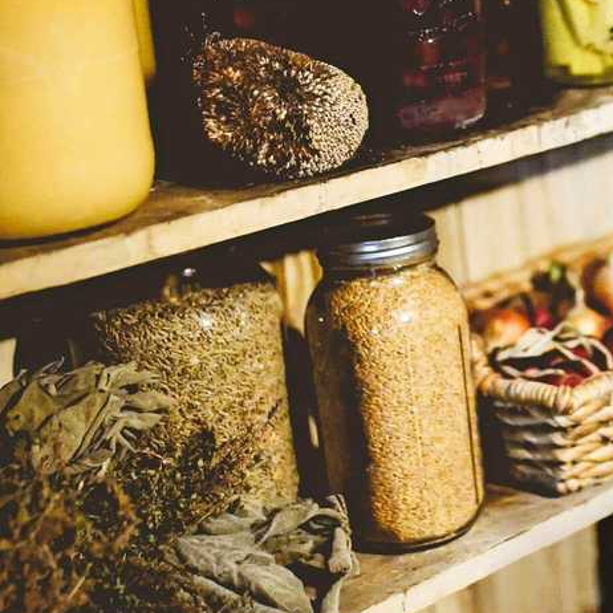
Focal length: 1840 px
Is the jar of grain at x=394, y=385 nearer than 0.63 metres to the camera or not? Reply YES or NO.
NO
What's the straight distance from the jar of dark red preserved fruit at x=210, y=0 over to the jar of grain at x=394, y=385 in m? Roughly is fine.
My estimate is 0.28 metres.
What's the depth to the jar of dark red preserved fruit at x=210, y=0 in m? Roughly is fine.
1.15 metres.
